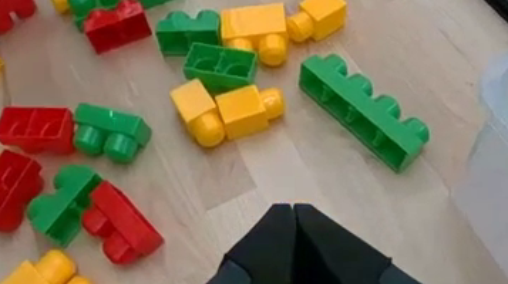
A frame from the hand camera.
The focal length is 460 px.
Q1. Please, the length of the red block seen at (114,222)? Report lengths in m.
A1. 0.066 meters.

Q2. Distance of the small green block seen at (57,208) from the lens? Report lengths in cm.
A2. 36.7 centimeters.

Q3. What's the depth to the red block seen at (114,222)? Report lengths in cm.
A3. 35.8 centimeters.

